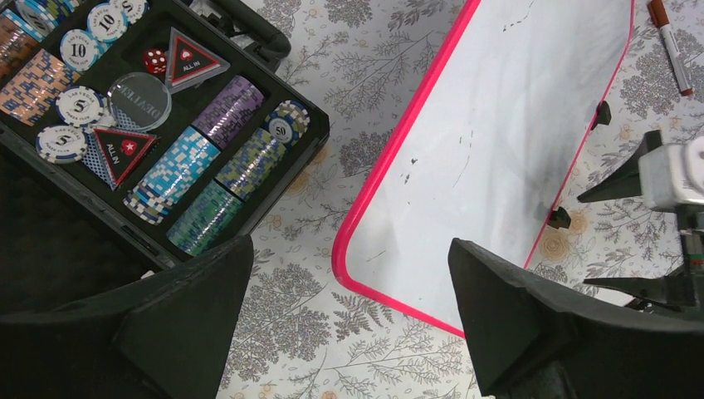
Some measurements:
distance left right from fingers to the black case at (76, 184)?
Left: 26.3 cm

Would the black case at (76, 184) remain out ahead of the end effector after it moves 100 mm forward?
Yes

